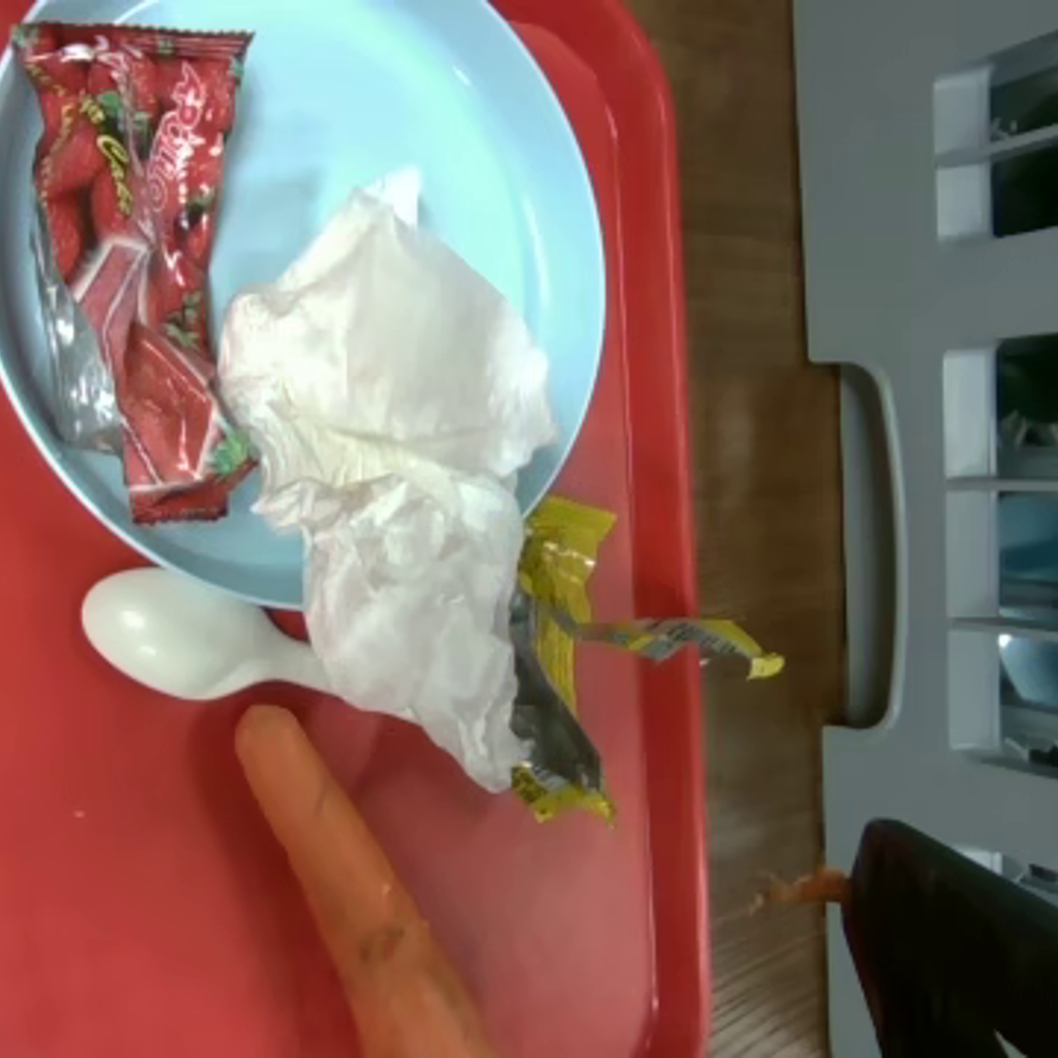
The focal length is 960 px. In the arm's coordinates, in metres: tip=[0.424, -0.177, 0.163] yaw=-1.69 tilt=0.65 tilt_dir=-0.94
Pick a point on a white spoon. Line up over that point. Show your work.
White spoon: at (174, 633)
Where the gripper would land: (65, 644)
Gap right in the image: about 0.026 m
Gap up in the image: about 0.003 m
Image right, in the arm's axes = (cos(yaw), sin(yaw)) = (cos(-1.69), sin(-1.69)) = (-0.119, -0.993)
Image up, in the arm's axes = (-sin(yaw), cos(yaw)) = (0.993, -0.119)
Move = gap right * image right + gap up * image up = 0.026 * (-0.119, -0.993) + 0.003 * (0.993, -0.119) = (0.000, -0.026) m
New position = tip + move = (0.424, -0.177) + (0.000, -0.026) = (0.424, -0.203) m
Distance to move = sqrt(0.000^2 + (-0.026)^2) = 0.026 m
Lined up to begin with (within 0.02 m)? 0.026 >= 0.02, so no
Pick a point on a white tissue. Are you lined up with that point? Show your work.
White tissue: at (383, 368)
Where the gripper would land: (65, 644)
Gap right in the image: about 0.065 m
Gap up in the image: about 0.069 m
Image right, in the arm's axes = (cos(yaw), sin(yaw)) = (cos(-1.69), sin(-1.69)) = (-0.119, -0.993)
Image up, in the arm's axes = (-sin(yaw), cos(yaw)) = (0.993, -0.119)
Move = gap right * image right + gap up * image up = 0.065 * (-0.119, -0.993) + 0.069 * (0.993, -0.119) = (0.061, -0.073) m
New position = tip + move = (0.424, -0.177) + (0.061, -0.073) = (0.485, -0.250) m
Distance to move = sqrt(0.061^2 + (-0.073)^2) = 0.095 m
Lined up (within 0.02 m)? 0.095 >= 0.02, so no
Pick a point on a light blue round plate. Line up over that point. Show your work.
Light blue round plate: at (389, 86)
Where the gripper would land: (65, 644)
Gap right in the image: about 0.090 m
Gap up in the image: about 0.159 m
Image right, in the arm's axes = (cos(yaw), sin(yaw)) = (cos(-1.69), sin(-1.69)) = (-0.119, -0.993)
Image up, in the arm's axes = (-sin(yaw), cos(yaw)) = (0.993, -0.119)
Move = gap right * image right + gap up * image up = 0.090 * (-0.119, -0.993) + 0.159 * (0.993, -0.119) = (0.147, -0.108) m
New position = tip + move = (0.424, -0.177) + (0.147, -0.108) = (0.571, -0.285) m
Distance to move = sqrt(0.147^2 + (-0.108)^2) = 0.182 m
Lined up to begin with (within 0.02 m)? 0.182 >= 0.02, so no
